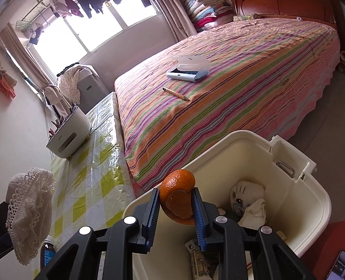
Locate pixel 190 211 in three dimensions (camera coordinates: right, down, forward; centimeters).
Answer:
(1.5, 5.8, 11.2)

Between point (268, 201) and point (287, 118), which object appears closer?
point (268, 201)

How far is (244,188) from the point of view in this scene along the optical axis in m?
0.234

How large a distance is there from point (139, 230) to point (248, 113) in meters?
0.386

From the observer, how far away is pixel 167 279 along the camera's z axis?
133mm

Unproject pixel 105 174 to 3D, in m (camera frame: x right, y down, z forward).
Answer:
(-0.143, 0.071, 0.291)

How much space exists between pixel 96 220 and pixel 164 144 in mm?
202

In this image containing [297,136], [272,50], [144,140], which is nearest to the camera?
[144,140]

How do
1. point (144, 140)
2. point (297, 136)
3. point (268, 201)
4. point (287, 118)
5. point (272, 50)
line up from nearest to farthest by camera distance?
point (268, 201) → point (144, 140) → point (272, 50) → point (287, 118) → point (297, 136)

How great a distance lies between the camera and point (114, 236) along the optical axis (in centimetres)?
6.0

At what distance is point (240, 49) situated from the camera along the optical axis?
0.439 m

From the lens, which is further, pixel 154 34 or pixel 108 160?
pixel 154 34

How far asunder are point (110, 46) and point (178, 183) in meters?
2.845

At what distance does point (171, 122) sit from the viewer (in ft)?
1.032

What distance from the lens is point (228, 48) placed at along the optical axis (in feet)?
1.605

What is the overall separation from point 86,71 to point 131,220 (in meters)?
2.268

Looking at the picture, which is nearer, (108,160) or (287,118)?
(108,160)

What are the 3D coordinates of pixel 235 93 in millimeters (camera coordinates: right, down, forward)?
(152, -116, 330)

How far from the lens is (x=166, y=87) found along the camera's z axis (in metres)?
0.433

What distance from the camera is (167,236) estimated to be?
221 millimetres

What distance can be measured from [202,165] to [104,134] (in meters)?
0.373

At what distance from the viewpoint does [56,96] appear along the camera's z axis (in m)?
1.279

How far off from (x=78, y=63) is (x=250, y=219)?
8.442 ft
